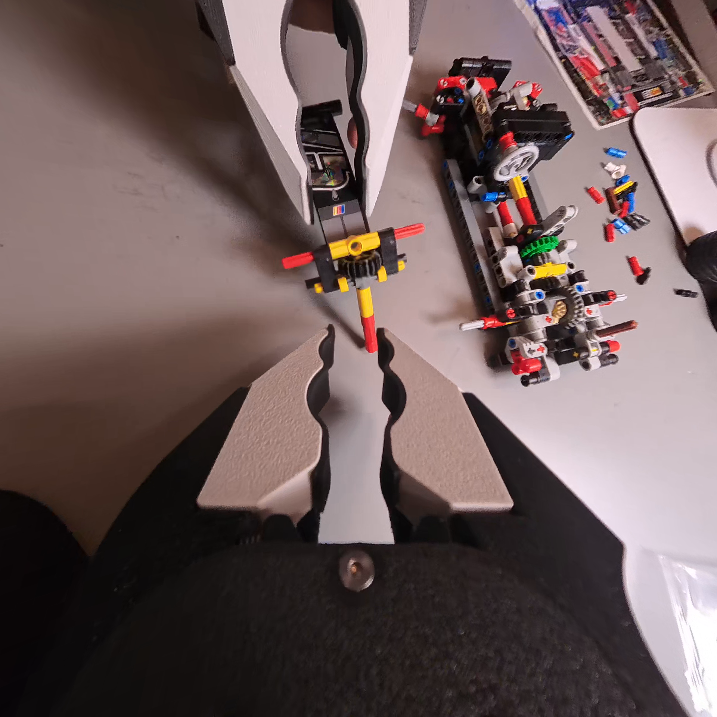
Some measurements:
Checking point (274, 485) against point (179, 378), the one with less depth is point (274, 485).
Point (581, 616) lies at roughly 4.7 cm from the camera.
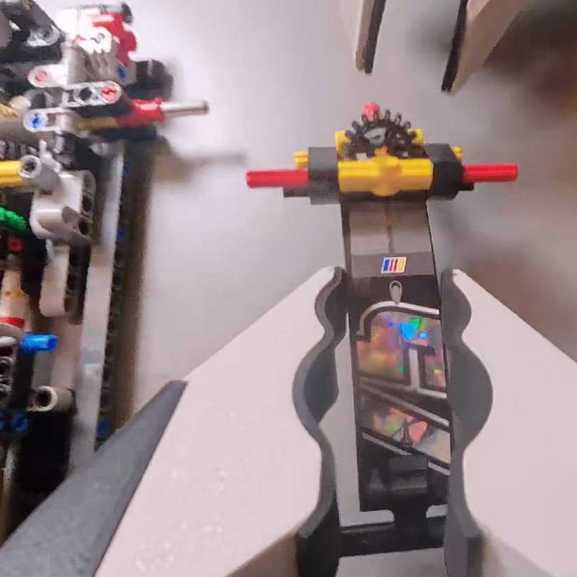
Checking point (213, 122) against point (554, 142), the one with less depth is point (554, 142).
Point (496, 50) lies at roughly 19.5 cm from the camera.
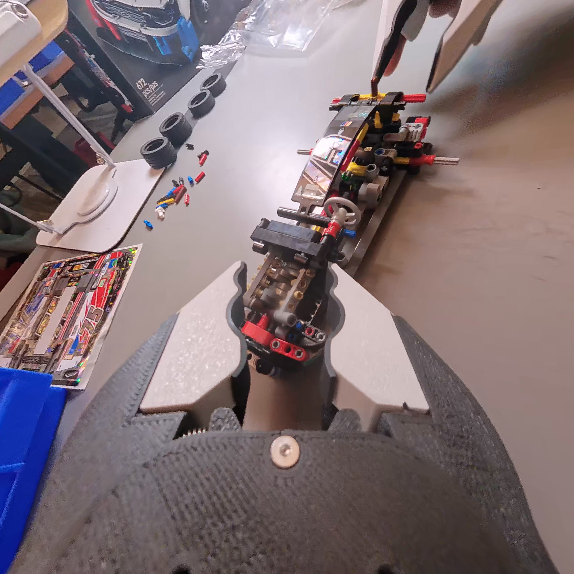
Checking point (538, 382) against point (377, 265), the one with less depth is point (538, 382).
Point (560, 489) lies at roughly 10.3 cm from the camera.
